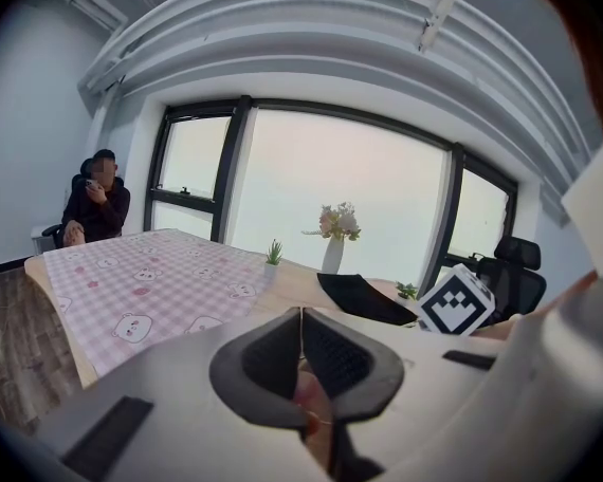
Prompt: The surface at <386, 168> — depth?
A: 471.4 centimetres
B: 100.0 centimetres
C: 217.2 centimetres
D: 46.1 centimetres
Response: B

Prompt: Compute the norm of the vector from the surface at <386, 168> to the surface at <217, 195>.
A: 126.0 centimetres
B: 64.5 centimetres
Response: A

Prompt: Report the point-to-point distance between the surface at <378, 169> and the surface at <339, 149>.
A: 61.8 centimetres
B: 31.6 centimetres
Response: B

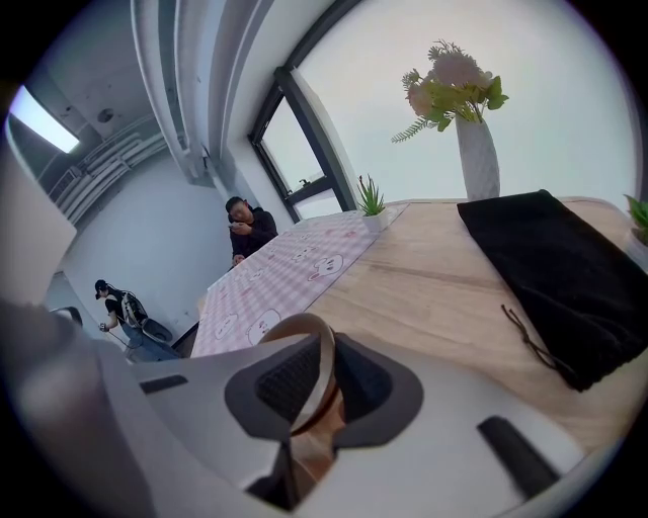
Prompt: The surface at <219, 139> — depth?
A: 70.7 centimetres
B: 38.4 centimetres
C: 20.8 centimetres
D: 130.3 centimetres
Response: D

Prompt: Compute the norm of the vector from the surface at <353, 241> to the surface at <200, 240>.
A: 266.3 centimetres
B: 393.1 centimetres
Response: A

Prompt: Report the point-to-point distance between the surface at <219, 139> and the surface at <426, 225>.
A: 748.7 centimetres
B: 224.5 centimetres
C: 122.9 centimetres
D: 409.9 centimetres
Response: B

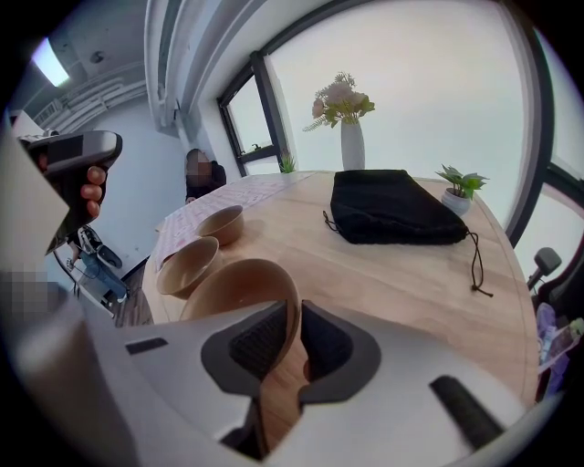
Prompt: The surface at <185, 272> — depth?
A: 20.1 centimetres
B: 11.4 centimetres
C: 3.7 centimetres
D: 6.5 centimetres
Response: A

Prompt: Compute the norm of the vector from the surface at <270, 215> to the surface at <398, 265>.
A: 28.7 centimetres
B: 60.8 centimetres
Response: A

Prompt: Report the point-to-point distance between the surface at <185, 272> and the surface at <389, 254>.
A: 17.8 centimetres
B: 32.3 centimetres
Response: B

